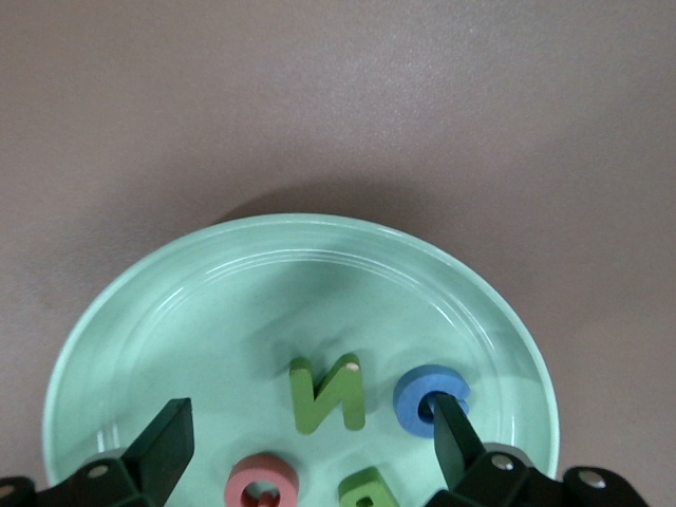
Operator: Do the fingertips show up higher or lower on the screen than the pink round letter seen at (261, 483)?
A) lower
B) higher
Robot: B
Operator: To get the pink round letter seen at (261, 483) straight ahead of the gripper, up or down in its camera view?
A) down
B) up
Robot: A
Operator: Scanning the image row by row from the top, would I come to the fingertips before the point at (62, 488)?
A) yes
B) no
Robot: A
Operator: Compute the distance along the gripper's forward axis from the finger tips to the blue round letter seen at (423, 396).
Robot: 0.008 m
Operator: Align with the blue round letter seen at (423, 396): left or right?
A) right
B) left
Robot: A
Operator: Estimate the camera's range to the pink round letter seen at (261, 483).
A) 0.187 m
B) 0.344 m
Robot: A
